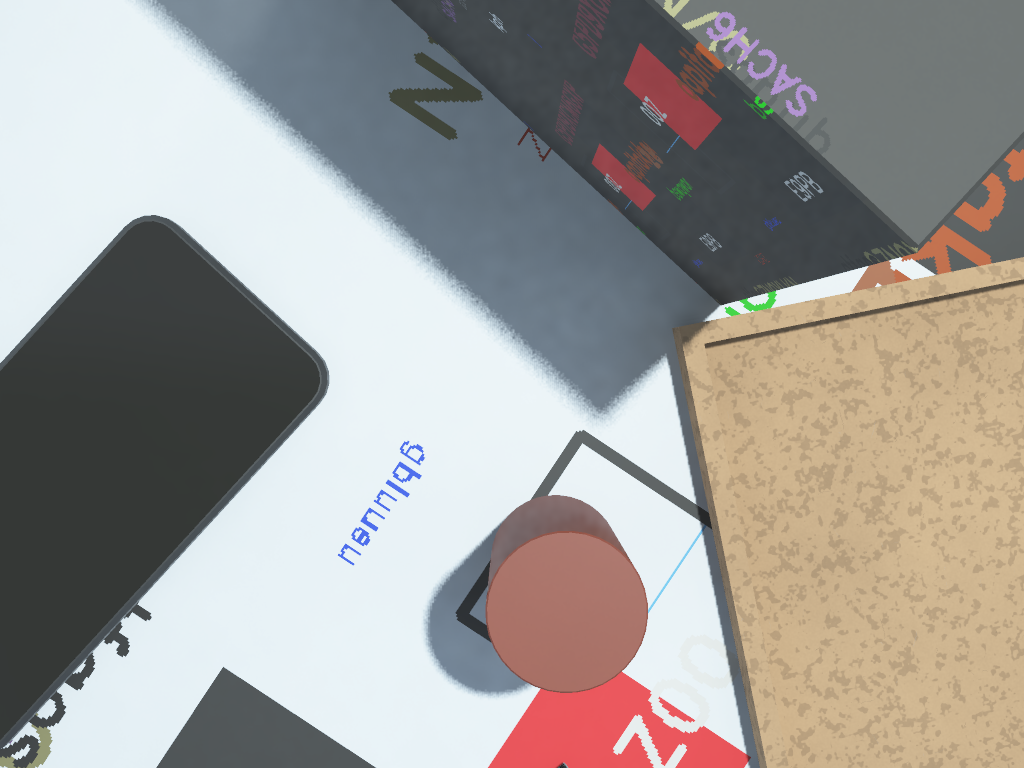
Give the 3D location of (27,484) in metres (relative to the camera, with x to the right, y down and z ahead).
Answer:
(-0.143, 0.030, 0.412)

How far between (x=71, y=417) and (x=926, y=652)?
0.263 m

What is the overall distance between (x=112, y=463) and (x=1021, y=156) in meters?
0.285

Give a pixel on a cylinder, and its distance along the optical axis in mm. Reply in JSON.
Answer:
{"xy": [563, 596], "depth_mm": 331}

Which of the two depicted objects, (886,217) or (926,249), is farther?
(926,249)

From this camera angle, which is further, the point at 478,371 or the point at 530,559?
the point at 478,371

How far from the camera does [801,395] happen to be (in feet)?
1.367

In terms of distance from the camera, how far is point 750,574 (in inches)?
16.44

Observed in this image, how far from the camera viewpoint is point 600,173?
1.266 feet

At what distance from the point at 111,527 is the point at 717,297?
0.191 meters

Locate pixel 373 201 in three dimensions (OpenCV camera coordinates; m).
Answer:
(-0.041, -0.055, 0.419)

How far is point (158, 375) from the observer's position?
41.1cm

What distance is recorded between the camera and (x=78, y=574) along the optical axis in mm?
412

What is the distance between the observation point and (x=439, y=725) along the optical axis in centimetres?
42.1

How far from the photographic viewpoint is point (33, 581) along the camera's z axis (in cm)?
41.2

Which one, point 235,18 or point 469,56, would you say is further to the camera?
point 235,18

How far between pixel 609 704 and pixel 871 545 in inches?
3.61

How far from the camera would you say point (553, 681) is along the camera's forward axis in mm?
331
